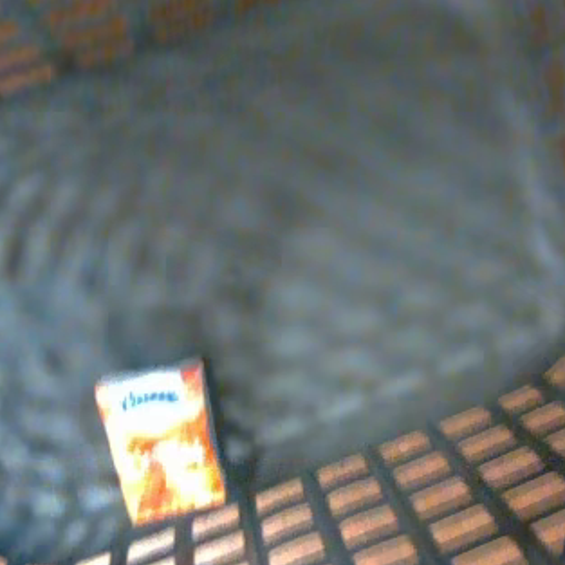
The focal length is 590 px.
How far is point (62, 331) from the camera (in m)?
0.299
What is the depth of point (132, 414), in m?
0.291
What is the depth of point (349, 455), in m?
0.320
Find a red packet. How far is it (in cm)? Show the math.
Position in the image: (150, 401)
Edge pixels: (147, 370), (174, 514)
Size in pixels = sqrt((174 - 147)**2 + (514 - 370)**2) = 147 px
Physical size ~ 7.7 cm
Distance from the camera = focal length * physical size / size in pixels = 590 * 7.7 / 147 = 30.9 cm
